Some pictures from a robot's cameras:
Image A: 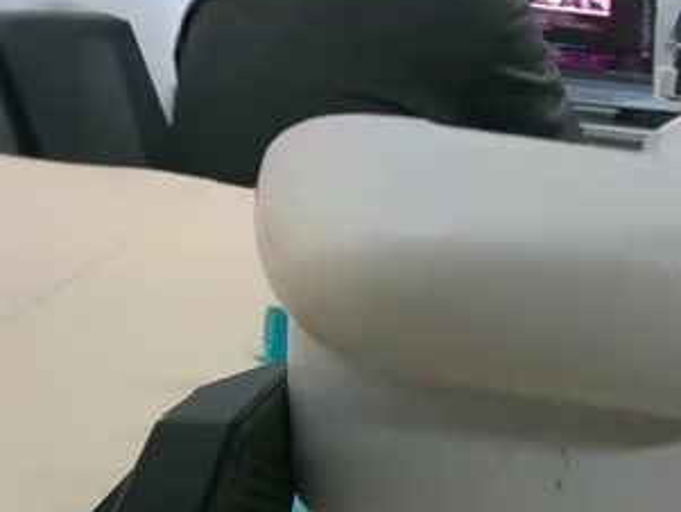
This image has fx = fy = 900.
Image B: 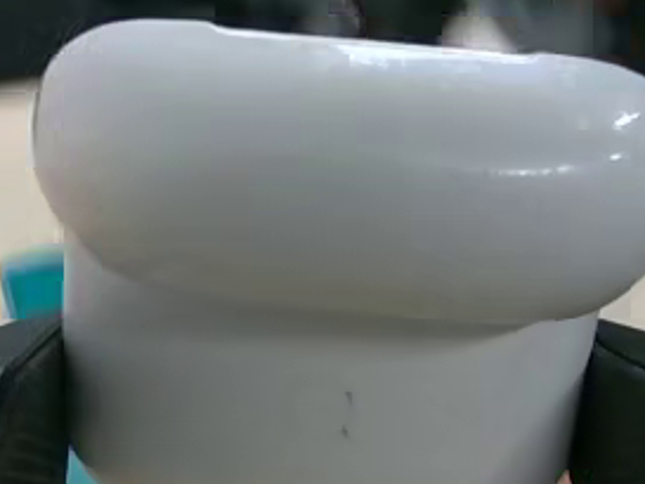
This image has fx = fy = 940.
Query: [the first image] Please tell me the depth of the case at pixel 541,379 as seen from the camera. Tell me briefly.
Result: Close to 7.3 centimeters.
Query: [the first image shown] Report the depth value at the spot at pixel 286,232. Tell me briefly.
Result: The spot at pixel 286,232 sits about 7.6 centimeters away.
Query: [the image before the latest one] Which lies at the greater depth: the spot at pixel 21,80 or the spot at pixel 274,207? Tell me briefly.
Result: The spot at pixel 21,80 lies farther out.
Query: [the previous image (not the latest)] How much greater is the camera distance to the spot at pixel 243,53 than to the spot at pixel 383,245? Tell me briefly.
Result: Approximately 93.1 centimeters.
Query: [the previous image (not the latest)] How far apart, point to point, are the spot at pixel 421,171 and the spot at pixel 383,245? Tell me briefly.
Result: It comes to 0.8 centimeters.
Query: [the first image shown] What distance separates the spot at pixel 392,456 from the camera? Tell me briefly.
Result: The depth is 8.4 centimeters.
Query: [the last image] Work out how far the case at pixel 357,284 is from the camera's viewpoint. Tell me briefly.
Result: Depth: 7.8 centimeters.
